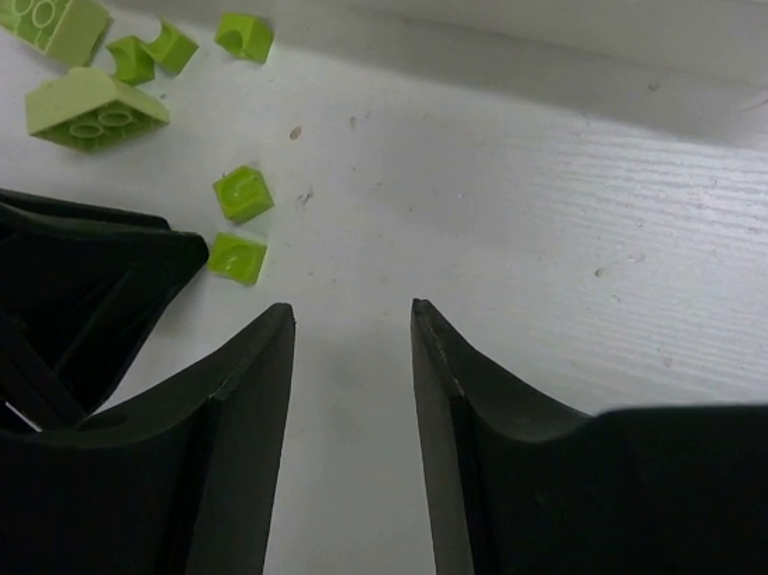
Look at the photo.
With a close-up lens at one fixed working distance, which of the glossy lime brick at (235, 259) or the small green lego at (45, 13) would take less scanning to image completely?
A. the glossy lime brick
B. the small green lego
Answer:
A. the glossy lime brick
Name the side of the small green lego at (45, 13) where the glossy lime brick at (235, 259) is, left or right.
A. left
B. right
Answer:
B. right
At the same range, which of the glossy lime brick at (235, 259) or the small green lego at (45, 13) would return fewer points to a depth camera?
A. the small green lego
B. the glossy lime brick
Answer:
B. the glossy lime brick
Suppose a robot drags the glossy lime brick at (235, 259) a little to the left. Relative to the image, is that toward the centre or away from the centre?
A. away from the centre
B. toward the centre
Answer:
A. away from the centre
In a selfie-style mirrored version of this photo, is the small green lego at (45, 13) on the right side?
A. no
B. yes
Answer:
B. yes
